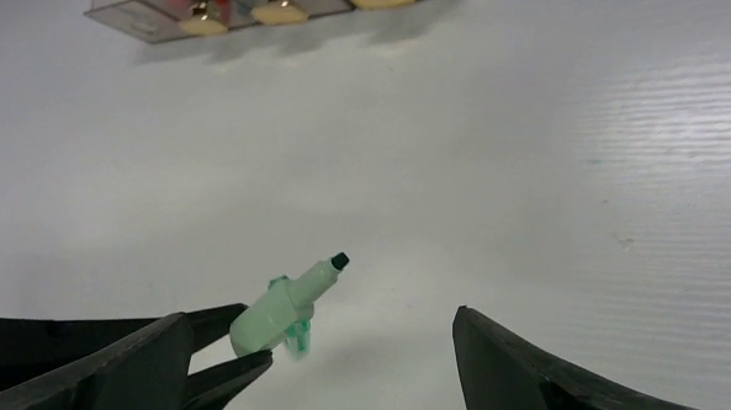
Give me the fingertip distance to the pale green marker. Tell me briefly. It measures 2.3 in.
